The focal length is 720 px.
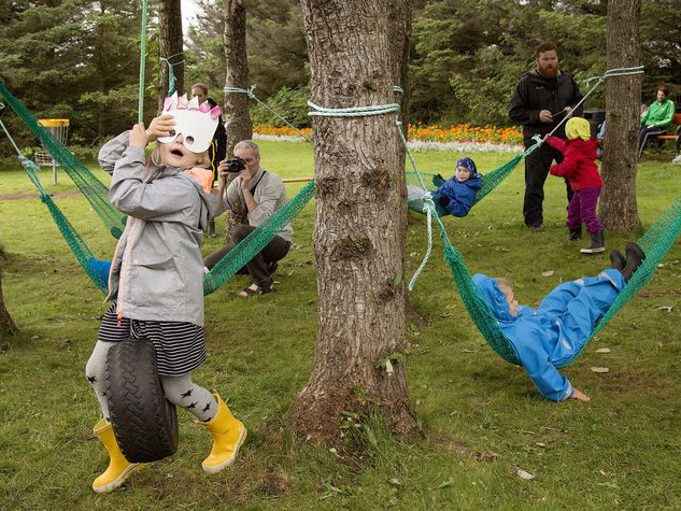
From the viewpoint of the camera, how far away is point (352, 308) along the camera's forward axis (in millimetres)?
2615

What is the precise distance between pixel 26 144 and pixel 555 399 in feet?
52.4

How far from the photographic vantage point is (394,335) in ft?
8.76

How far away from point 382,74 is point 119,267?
1.13 m

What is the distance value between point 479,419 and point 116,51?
53.8ft

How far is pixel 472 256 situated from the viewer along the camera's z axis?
19.0ft

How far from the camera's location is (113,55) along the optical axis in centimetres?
1745

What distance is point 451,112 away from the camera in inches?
735

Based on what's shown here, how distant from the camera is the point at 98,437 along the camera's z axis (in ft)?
9.37

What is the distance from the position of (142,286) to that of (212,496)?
76cm

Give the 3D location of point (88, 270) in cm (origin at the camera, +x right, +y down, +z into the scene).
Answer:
(-125, 7, 360)

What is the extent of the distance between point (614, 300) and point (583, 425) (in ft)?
2.22

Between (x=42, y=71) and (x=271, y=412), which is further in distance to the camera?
(x=42, y=71)

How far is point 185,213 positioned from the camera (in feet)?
8.06

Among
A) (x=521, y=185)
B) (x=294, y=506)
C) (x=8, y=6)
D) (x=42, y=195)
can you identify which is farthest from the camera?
(x=8, y=6)

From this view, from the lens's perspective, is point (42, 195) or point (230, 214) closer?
point (42, 195)

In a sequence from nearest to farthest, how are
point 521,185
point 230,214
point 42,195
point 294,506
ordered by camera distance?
1. point 294,506
2. point 42,195
3. point 230,214
4. point 521,185

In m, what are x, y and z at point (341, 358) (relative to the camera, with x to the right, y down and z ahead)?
(0.00, 0.38, 2.65)

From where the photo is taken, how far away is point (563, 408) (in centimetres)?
312

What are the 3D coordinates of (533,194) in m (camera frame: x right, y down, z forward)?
(1.67, -0.53, 6.31)

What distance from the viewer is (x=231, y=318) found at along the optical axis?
184 inches

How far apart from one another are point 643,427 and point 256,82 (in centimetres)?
2162

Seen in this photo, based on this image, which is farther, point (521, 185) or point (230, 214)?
point (521, 185)
